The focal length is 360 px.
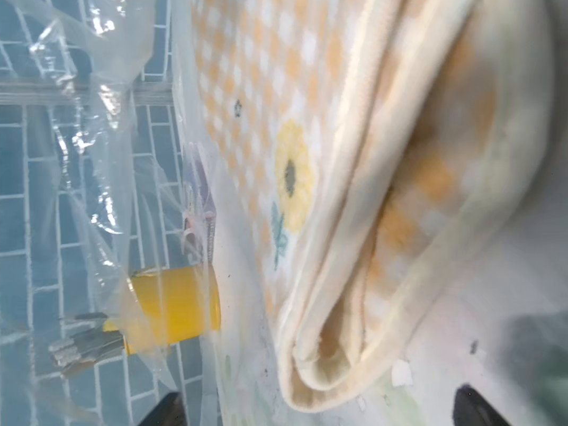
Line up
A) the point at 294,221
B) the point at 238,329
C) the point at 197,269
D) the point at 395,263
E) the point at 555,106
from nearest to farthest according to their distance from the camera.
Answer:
the point at 555,106, the point at 395,263, the point at 294,221, the point at 238,329, the point at 197,269

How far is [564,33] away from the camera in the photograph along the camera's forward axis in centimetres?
7.2

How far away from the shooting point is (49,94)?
67.8 centimetres

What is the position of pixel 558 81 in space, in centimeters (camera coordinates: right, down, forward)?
(6.2, -2.8, 7.5)

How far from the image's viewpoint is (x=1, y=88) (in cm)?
64.8

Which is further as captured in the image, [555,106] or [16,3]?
[16,3]

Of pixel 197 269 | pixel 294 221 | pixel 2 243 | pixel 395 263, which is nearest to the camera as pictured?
pixel 395 263

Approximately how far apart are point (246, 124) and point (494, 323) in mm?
176

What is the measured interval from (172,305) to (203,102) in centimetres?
27.2

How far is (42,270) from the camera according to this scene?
24.02 inches

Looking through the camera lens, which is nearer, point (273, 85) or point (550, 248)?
point (550, 248)

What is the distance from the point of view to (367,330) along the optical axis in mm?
144

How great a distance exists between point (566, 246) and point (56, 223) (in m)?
0.715

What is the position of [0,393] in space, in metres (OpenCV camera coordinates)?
(-0.403, 0.240, 0.553)

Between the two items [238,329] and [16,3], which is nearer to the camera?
[238,329]

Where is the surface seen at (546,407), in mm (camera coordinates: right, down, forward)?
(67, 46, 87)

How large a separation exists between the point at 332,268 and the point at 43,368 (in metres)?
0.618

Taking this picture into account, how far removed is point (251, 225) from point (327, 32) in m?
0.135

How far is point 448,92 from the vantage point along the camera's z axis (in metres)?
0.096

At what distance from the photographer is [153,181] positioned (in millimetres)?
690

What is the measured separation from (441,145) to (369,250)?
1.85 inches

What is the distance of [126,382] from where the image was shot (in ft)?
1.980

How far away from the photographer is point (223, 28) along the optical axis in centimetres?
25.2
